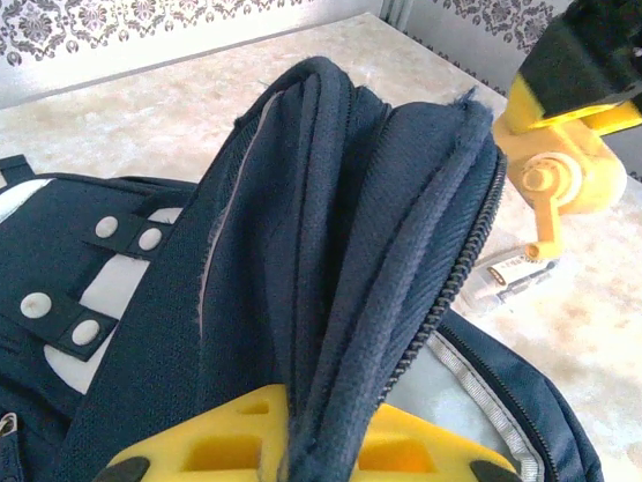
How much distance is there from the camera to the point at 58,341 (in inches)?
9.20

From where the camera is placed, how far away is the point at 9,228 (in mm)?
273

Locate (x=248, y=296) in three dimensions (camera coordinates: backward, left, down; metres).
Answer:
(-0.113, 0.018, 0.014)

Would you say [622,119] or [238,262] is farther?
[622,119]

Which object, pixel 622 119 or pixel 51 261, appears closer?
pixel 51 261

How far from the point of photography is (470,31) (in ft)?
2.429

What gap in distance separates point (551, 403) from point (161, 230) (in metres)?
0.230

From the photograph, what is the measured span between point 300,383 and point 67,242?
9.95 inches

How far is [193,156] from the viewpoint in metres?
0.470

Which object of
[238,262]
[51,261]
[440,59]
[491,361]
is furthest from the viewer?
[440,59]

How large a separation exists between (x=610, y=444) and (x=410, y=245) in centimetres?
38.2

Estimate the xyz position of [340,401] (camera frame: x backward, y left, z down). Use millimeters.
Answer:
(-58, -2, 21)

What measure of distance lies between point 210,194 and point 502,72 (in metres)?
0.706

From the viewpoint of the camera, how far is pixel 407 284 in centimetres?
6.5

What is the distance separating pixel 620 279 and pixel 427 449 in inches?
19.40

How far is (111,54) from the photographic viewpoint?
0.521 metres

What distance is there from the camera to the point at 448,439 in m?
0.070

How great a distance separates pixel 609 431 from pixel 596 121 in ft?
0.773

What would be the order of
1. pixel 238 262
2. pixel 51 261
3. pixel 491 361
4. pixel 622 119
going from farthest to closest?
1. pixel 622 119
2. pixel 51 261
3. pixel 491 361
4. pixel 238 262

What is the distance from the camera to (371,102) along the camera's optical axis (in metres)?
0.103

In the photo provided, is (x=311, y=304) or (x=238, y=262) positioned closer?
(x=311, y=304)

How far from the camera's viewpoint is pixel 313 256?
80mm

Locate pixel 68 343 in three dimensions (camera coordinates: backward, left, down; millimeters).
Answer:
(-233, 133, 54)
